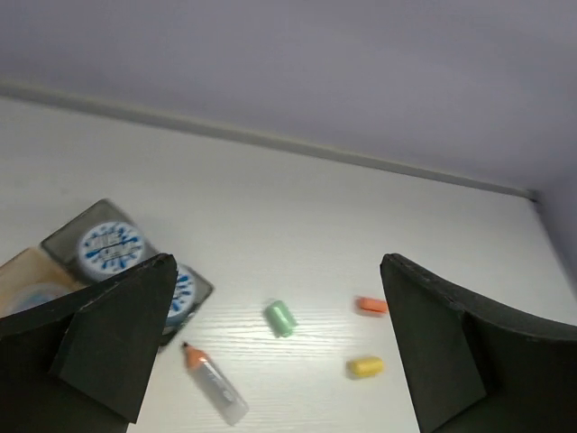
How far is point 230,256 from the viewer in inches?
18.86

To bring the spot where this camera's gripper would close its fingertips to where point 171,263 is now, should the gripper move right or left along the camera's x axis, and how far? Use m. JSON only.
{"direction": "left", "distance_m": 0.045}

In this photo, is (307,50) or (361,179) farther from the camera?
(361,179)

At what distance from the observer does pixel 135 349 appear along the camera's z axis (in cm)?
11.3

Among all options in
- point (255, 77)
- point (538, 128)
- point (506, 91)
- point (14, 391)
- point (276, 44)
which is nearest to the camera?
point (14, 391)

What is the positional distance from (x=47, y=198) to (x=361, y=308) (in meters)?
0.435

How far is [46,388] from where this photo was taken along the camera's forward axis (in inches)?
2.88

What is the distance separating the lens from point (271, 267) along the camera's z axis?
0.494m

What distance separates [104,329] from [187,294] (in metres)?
0.275

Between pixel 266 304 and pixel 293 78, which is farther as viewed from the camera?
pixel 293 78

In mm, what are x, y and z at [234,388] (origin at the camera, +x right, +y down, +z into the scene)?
(-64, 189, 399)

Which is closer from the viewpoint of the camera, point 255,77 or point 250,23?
point 250,23

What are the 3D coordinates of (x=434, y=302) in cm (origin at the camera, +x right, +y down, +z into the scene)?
(4.0, 2.3, 9.8)

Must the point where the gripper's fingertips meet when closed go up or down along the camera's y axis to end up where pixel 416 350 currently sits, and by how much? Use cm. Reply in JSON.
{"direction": "down", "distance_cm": 2.5}

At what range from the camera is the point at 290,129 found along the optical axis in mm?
630

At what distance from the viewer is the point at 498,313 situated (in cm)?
8.1

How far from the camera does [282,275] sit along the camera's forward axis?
0.493 meters

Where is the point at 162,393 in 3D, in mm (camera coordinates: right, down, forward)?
(-136, 182, 370)

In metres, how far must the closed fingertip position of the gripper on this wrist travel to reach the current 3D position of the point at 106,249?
0.271

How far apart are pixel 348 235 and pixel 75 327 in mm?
512

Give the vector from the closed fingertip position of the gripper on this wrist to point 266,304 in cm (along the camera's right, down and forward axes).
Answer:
(-2.7, 9.2, 31.4)

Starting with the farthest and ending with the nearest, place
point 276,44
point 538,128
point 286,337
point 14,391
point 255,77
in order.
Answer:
point 538,128 → point 255,77 → point 276,44 → point 286,337 → point 14,391

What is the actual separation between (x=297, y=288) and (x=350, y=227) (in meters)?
0.153

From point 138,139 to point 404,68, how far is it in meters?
0.414

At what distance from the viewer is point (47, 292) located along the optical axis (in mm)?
332

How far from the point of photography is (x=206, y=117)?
0.589m

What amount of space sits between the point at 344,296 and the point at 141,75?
1.436ft
